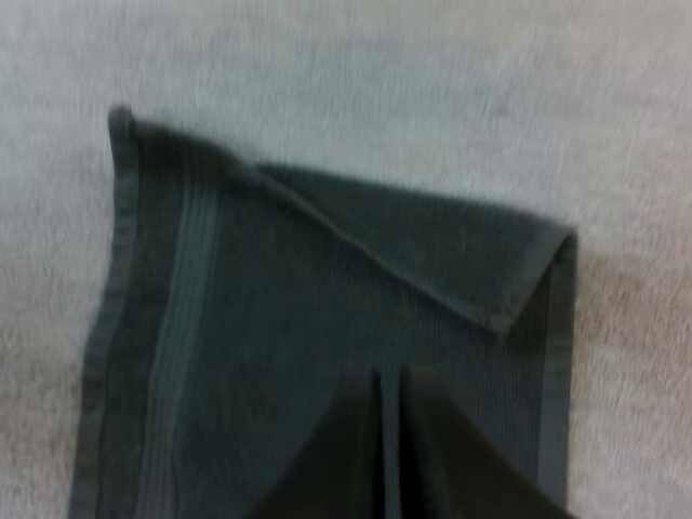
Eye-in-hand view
Input: For the log: distance between the towel near x=271, y=325 and point x=62, y=462?
A: 24 mm B: 149 mm C: 81 mm D: 44 mm
Output: B
Input: Please give distance of point x=671, y=384 from point x=167, y=201.
A: 308 mm B: 557 mm
Output: A
Input: From this vantage point, how far off is the towel near x=271, y=325?
A: 188 mm B: 802 mm C: 389 mm
Output: C
